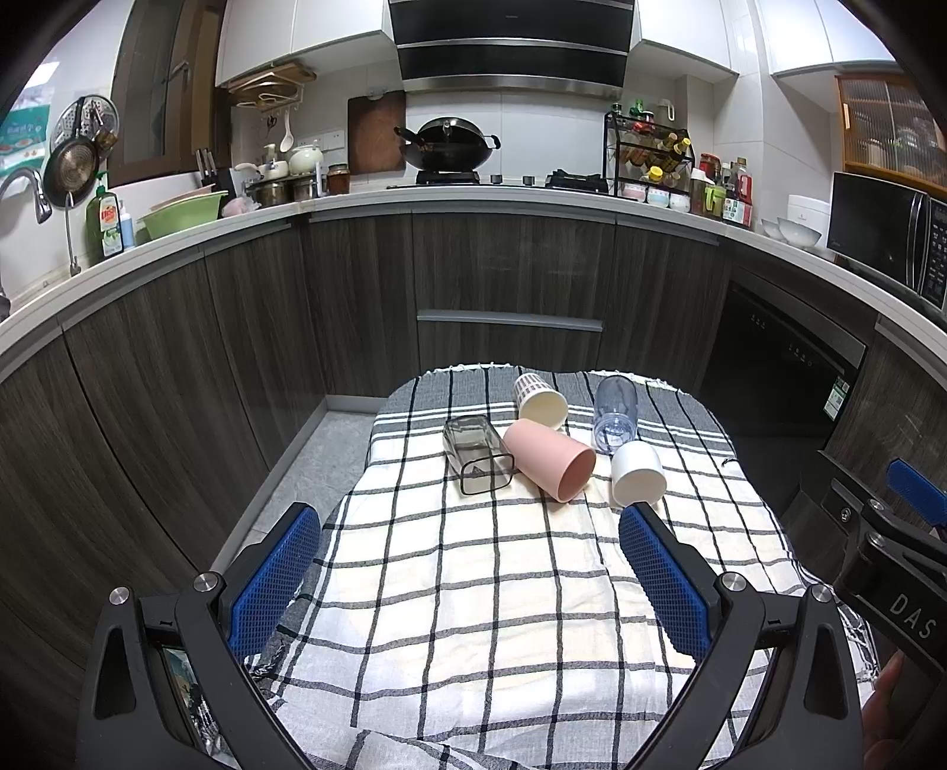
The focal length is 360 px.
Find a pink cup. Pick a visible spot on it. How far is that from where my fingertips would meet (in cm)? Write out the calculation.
Where the fingertips would meet: at (468, 496), depth ≈ 13.1 cm
Pink cup: at (560, 466), depth ≈ 38.9 cm
Ahead = object depth - fingertip depth = 38.9 - 13.1 = 25.8 cm
Right of the fingertips ≈ 10.2 cm
Down from the fingertips ≈ 3.6 cm
Total distance = √(ahead² + right² + down²) = √(25.8² + 10.2² + 3.6²) = 28.0 cm
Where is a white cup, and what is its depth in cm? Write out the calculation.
Position in the image: (537, 402)
Edge pixels: (513, 390), (567, 409)
Apparent size = √((567 - 513)² + (409 - 390)²) = 57 px
Actual size ≈ 8.8 cm
Depth = focal length · actual size / apparent size = 360 · 8.8 / 57 = 55.6 cm
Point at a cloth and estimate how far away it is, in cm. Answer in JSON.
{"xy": [488, 629], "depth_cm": 28.5}
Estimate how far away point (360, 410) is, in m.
1.38
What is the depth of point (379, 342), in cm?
120.6
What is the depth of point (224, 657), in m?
0.04
